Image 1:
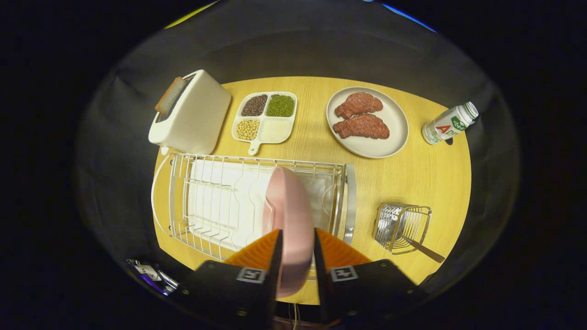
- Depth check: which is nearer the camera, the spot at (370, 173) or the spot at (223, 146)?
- the spot at (370, 173)
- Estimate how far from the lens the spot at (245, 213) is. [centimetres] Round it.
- 31 cm
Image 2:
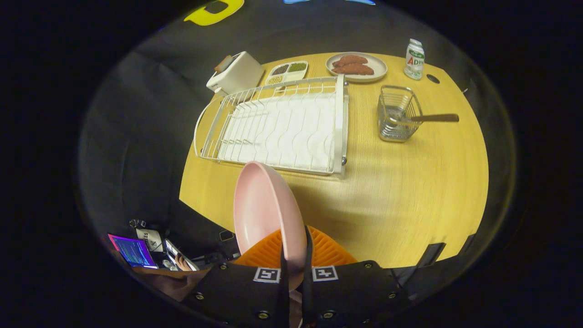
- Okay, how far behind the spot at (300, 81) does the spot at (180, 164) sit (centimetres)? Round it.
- 43 cm
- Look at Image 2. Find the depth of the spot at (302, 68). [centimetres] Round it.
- 42 cm
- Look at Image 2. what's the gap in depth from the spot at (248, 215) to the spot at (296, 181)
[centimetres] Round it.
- 11 cm
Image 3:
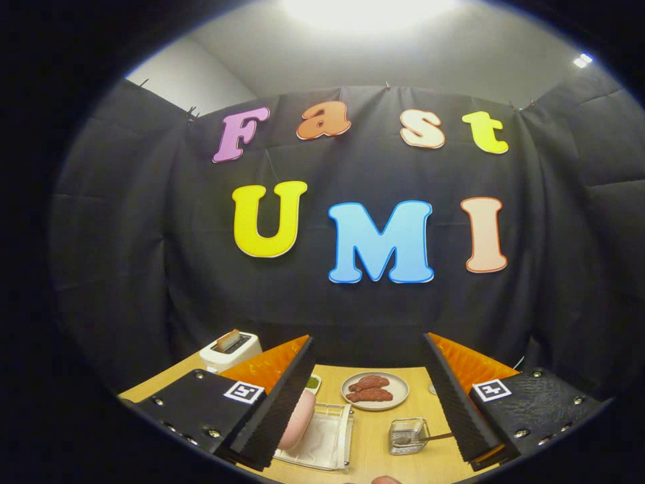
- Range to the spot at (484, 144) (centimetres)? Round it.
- 61 cm
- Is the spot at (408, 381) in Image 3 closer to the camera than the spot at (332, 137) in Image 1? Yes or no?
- no
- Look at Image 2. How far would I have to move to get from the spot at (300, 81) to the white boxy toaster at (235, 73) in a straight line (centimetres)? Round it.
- 24 cm
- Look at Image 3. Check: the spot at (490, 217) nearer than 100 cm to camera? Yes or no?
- yes
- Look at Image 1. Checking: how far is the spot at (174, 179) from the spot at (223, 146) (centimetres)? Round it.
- 17 cm
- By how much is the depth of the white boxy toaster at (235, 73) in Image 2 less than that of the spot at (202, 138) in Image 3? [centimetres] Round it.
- 50 cm
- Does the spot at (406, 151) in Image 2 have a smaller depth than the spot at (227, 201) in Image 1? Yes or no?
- yes
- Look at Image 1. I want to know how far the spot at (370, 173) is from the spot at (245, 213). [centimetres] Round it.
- 29 cm
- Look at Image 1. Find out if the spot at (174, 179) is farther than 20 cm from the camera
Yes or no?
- yes
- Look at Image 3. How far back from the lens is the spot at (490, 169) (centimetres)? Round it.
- 60 cm
